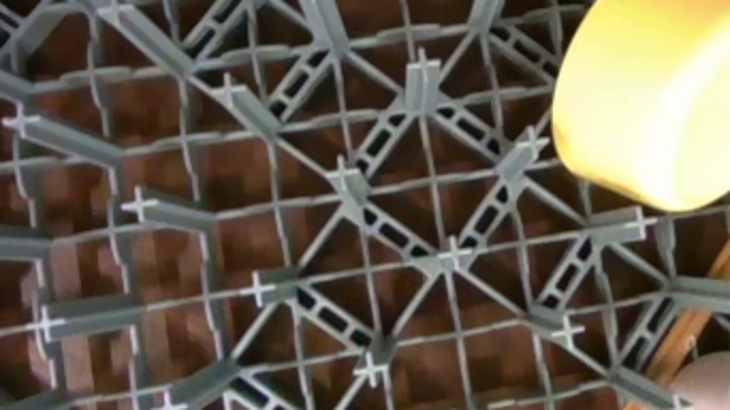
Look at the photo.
* **Distance (the point at (393, 133), the point at (94, 146)) (centimetres):** 13.6
* **nearer to lens (the point at (393, 133) / the point at (667, 52)):** point at (667, 52)
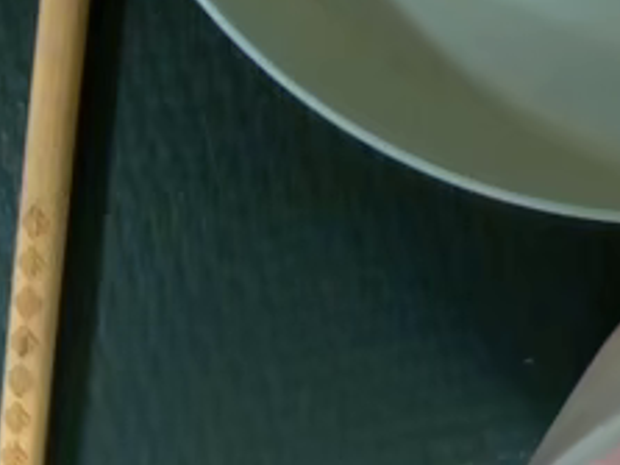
* **Distance (the point at (493, 363), the point at (145, 374)) (centimetres):** 6.5
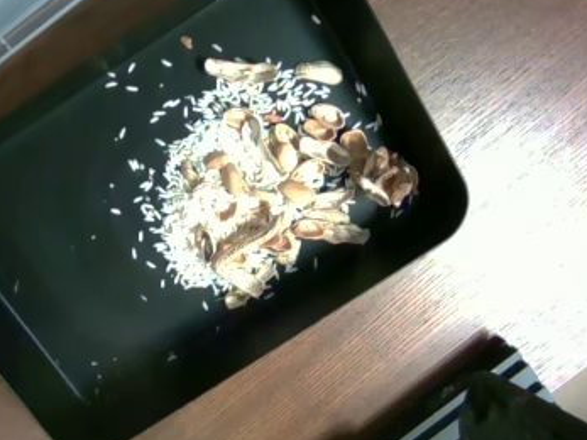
* **Distance (the point at (357, 283), the point at (290, 185)) (centimetres):** 7.0
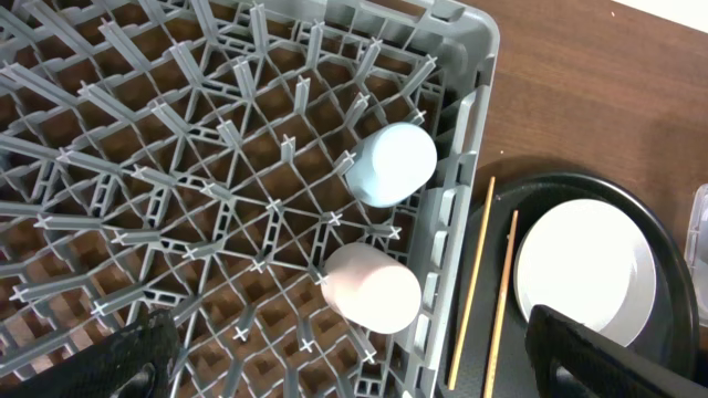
* **Distance (the point at (423, 18), the point at (363, 377)) (centimetres):** 37.0
